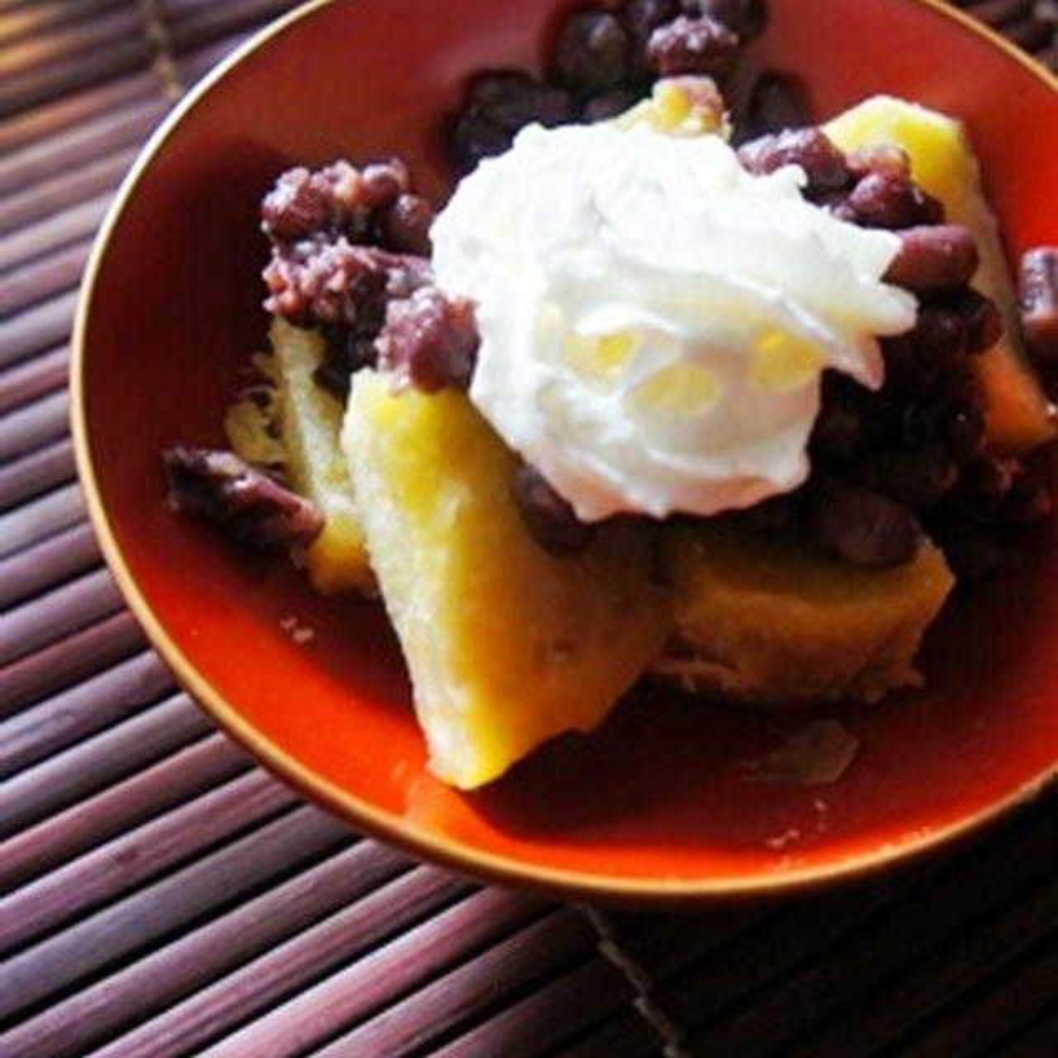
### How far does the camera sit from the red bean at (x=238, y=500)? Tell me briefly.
Depth: 30.8 cm.

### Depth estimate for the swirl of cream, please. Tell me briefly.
28.6 cm.

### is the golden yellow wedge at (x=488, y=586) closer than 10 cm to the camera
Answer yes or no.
No.

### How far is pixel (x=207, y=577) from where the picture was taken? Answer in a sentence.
The depth is 30.9 cm.

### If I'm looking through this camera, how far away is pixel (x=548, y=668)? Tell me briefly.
Approximately 29.3 cm.

